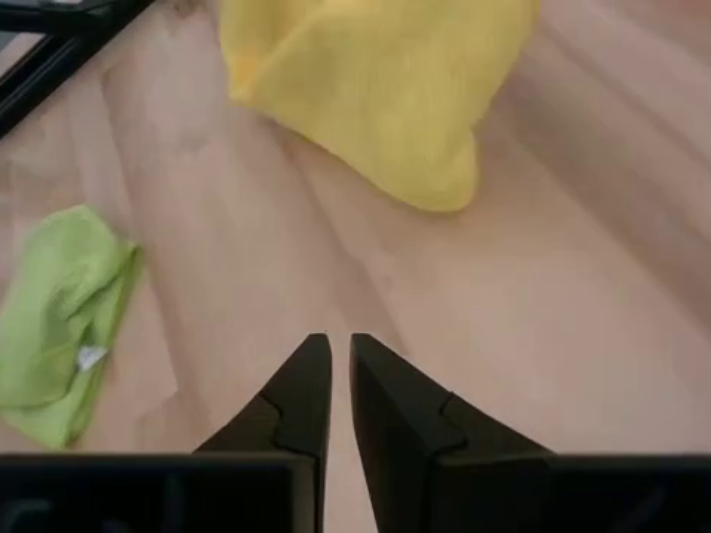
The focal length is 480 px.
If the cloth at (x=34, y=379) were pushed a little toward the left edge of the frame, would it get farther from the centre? yes
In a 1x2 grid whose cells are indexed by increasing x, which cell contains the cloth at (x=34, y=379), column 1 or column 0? column 0
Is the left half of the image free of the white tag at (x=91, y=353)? no
